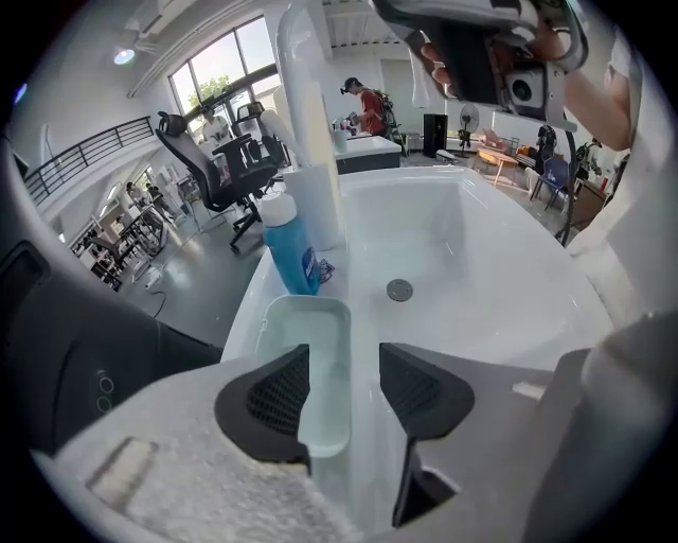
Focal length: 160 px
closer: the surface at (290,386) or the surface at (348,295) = surface at (290,386)
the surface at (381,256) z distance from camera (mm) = 403
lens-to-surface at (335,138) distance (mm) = 756
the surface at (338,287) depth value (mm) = 182
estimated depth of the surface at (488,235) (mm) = 250
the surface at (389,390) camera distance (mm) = 79
